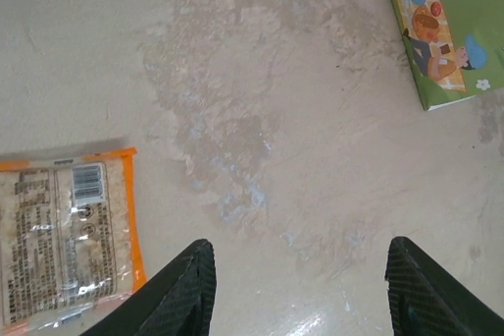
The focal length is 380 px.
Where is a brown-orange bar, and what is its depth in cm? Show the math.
Position in the image: (66, 235)
Edge pixels: (58, 159), (71, 318)
Size in the image = sqrt((71 - 58)**2 + (318 - 159)**2) = 160 px
True size ~ 9.2 cm
Distance from the camera = focal length * true size / size in the image = 380 * 9.2 / 160 = 21.8 cm
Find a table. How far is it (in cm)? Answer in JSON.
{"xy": [281, 87], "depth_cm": 34.8}
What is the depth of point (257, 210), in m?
0.31
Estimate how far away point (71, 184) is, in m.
0.23
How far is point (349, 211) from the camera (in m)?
0.36
